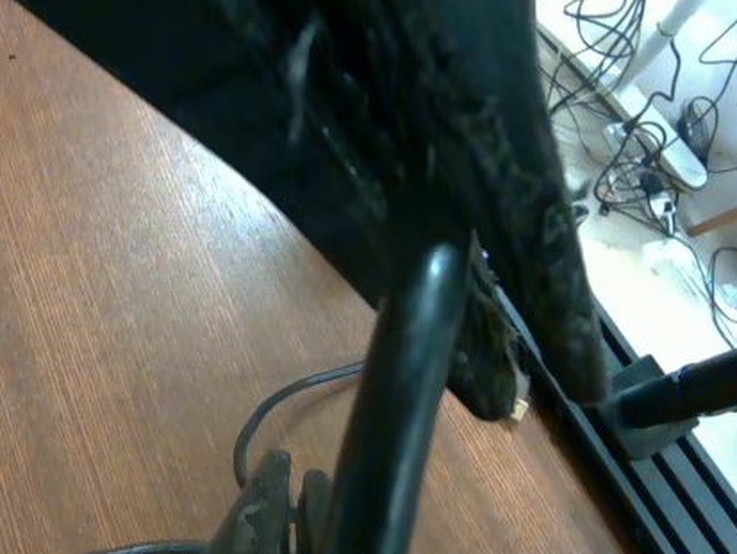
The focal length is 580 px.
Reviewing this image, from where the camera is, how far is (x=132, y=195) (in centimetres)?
37.2

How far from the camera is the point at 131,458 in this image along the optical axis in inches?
12.12

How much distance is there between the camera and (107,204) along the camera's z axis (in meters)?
0.366

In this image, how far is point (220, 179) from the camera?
388mm

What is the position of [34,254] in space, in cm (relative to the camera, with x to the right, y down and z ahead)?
(-20.9, -1.4, 34.3)

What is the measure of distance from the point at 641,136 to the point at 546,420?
1535mm

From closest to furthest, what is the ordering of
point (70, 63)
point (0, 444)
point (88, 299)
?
point (0, 444), point (88, 299), point (70, 63)

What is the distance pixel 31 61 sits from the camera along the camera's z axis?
399 mm

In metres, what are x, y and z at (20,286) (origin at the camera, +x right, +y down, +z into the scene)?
(-0.213, 0.006, 0.333)

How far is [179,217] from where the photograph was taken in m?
0.372

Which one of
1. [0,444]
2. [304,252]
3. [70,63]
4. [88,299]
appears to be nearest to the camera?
[0,444]

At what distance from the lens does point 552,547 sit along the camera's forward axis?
334 millimetres

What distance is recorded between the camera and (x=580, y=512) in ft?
1.134

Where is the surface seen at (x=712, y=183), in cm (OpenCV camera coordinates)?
(93.2, -25.5, 168.4)

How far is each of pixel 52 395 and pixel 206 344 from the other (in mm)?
92

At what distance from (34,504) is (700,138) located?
6.208 ft

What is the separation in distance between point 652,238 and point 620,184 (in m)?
0.164

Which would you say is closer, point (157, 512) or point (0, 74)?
point (157, 512)

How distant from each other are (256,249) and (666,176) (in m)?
1.576

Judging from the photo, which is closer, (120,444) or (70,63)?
(120,444)

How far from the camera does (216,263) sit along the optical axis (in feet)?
1.193

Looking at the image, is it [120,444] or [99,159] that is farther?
[99,159]

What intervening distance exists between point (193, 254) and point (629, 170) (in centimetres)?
152.6
